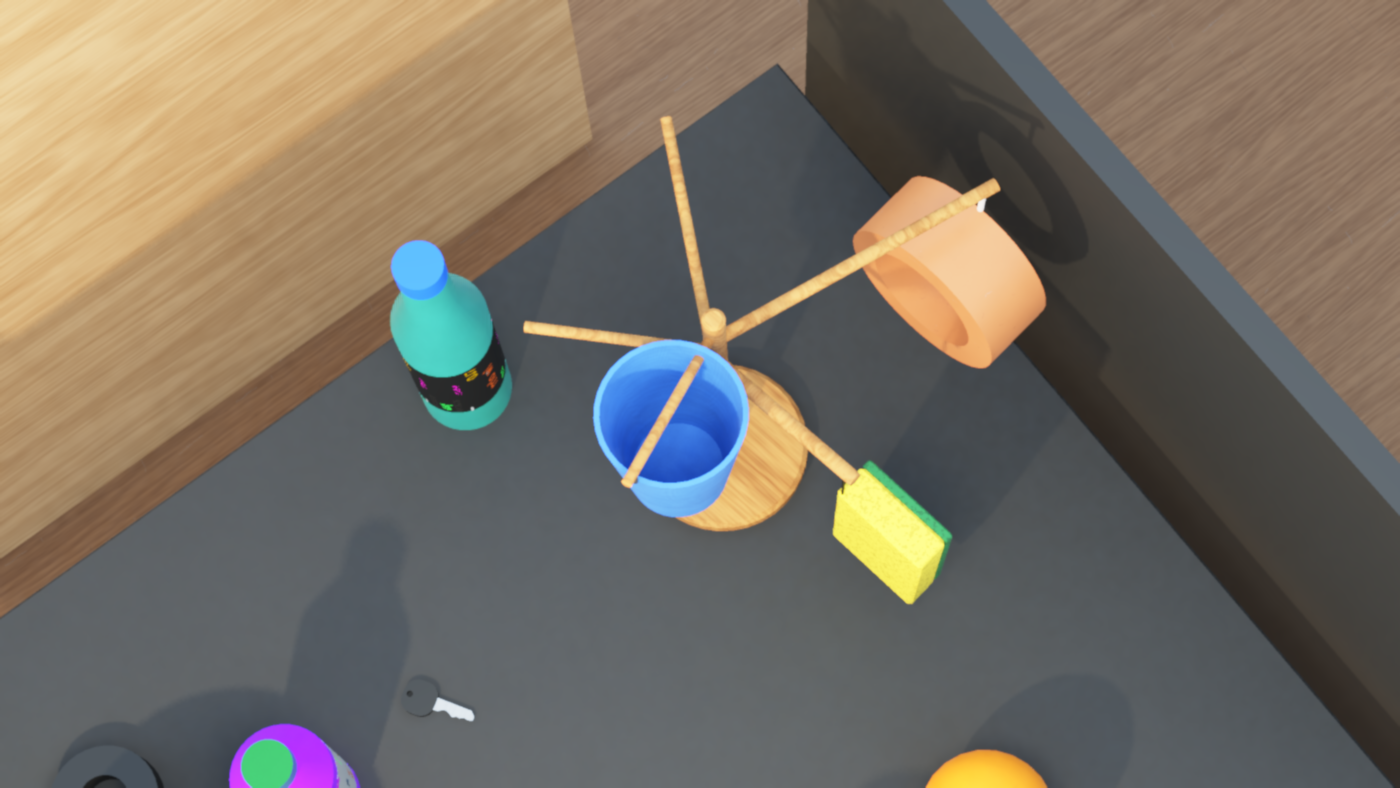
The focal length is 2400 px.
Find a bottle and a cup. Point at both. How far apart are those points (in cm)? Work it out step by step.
Bottle: pixel (448, 340), depth ≈ 143.5 cm
Cup: pixel (688, 431), depth ≈ 142.2 cm
Offset in the image plane ≈ 15.3 cm
Depth offset = 143.5 - 142.2 = 1.3 cm
Distance = sqrt(offset in the image plane^2 + depth offset^2) = sqrt(15.3^2 + 1.3^2) = 15.4 cm
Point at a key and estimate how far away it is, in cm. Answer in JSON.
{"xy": [429, 701], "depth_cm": 152.7}
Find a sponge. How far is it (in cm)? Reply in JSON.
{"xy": [891, 533], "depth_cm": 140.6}
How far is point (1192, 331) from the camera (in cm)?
140.4
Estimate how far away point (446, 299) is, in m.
1.402
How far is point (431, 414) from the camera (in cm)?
158.6
